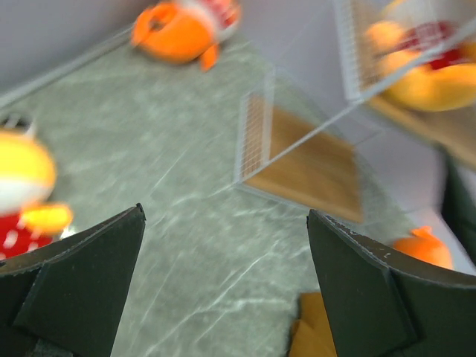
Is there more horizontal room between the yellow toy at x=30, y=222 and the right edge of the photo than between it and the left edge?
yes
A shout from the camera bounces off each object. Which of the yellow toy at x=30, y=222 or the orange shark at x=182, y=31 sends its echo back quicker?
the yellow toy
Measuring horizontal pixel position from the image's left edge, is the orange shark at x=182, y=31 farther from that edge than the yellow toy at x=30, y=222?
yes
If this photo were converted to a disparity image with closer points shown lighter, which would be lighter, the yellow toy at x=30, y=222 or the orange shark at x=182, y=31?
the yellow toy
